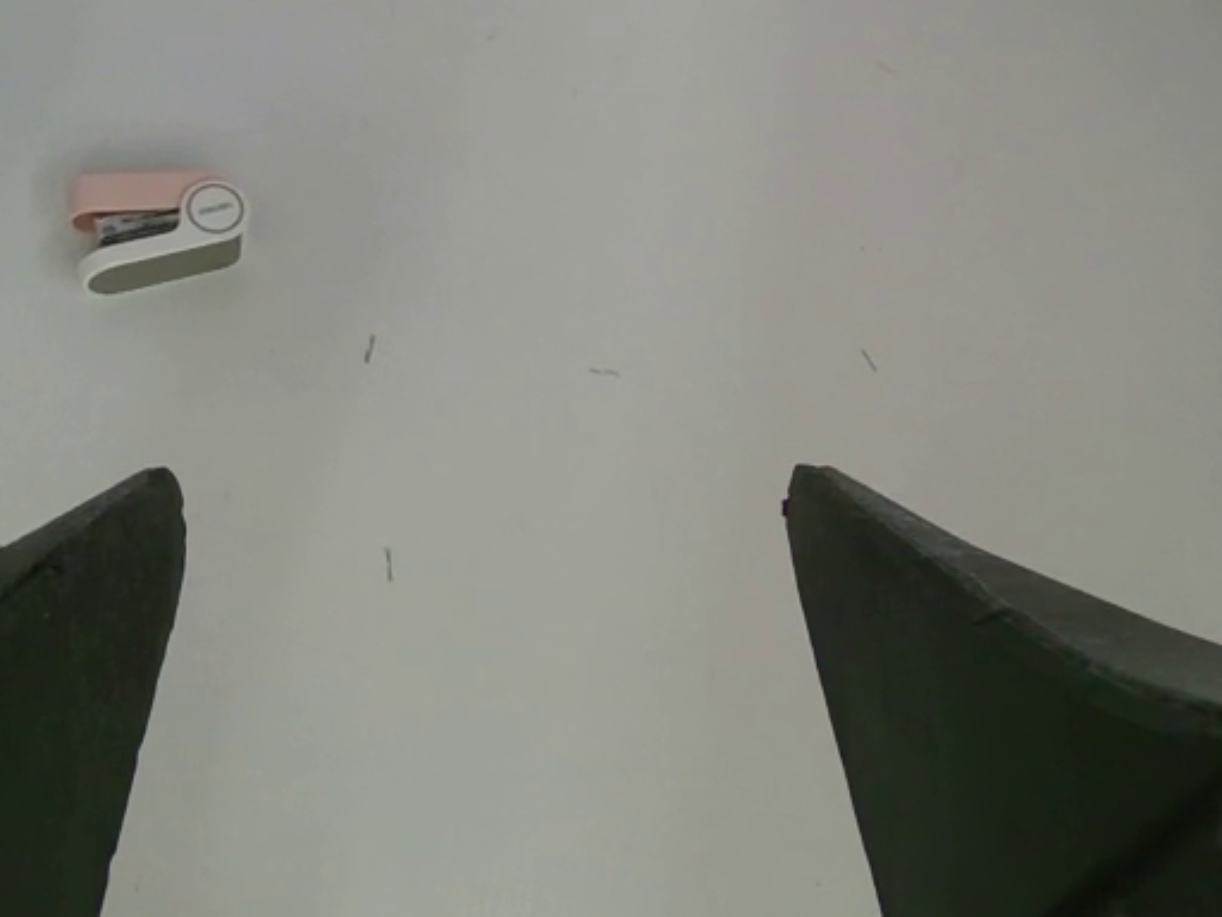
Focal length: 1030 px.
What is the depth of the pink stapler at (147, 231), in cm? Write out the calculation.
True span ≈ 5.8 cm
Endpoints: (87, 233), (245, 228)
Span in pixels = √((245 - 87)² + (233 - 228)²) = 158 px
Depth = focal length · true span / span in pixels = 1030 · 5.8 / 158 = 37.8 cm
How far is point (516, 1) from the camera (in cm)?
49.1
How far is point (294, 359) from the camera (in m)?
0.404
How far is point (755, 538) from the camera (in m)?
0.436
